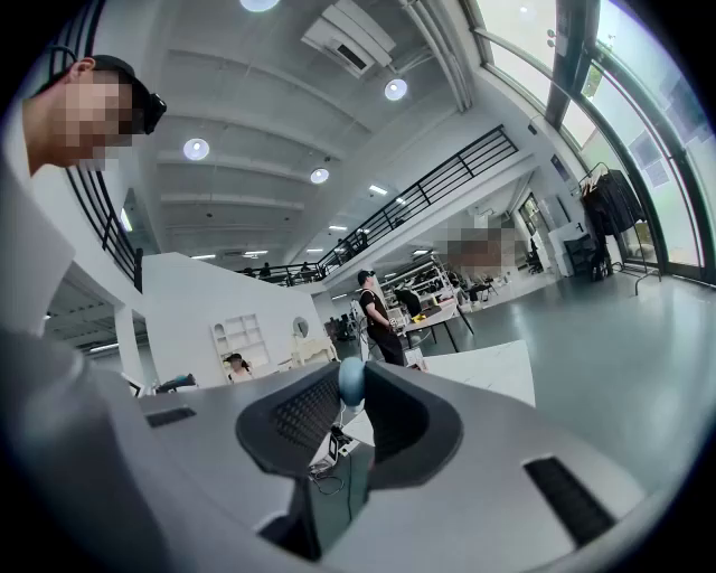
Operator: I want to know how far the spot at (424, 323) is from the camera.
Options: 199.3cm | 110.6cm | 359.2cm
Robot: 199.3cm
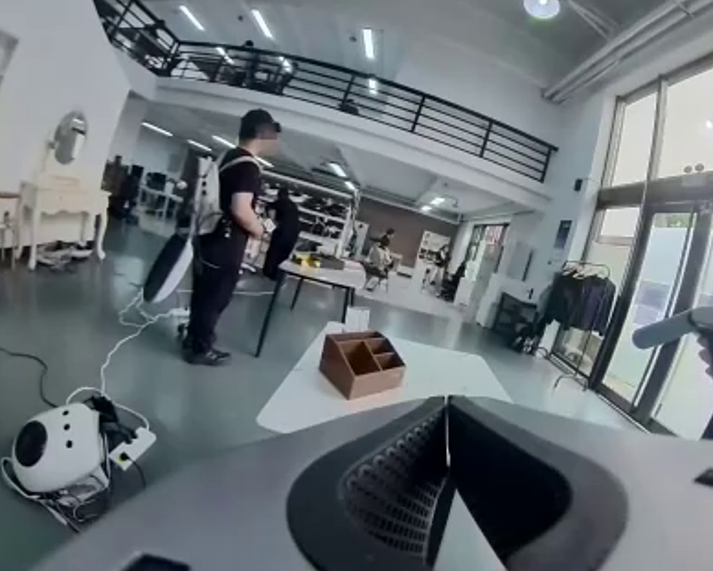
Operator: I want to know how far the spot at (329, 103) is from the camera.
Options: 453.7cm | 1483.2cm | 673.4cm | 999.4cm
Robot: 453.7cm
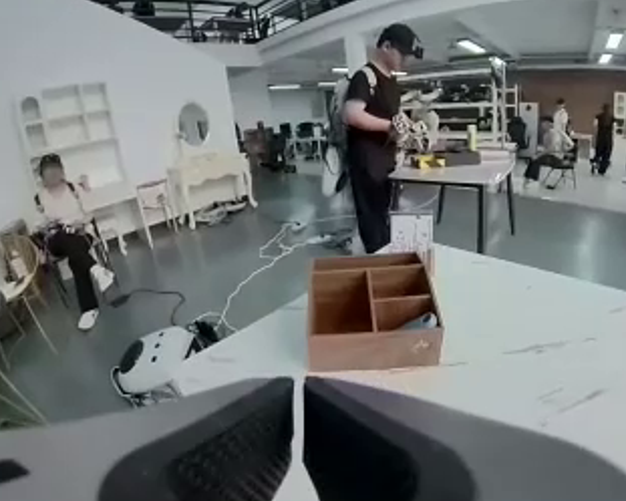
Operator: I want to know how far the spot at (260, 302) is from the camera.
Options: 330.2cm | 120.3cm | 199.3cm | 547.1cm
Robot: 199.3cm
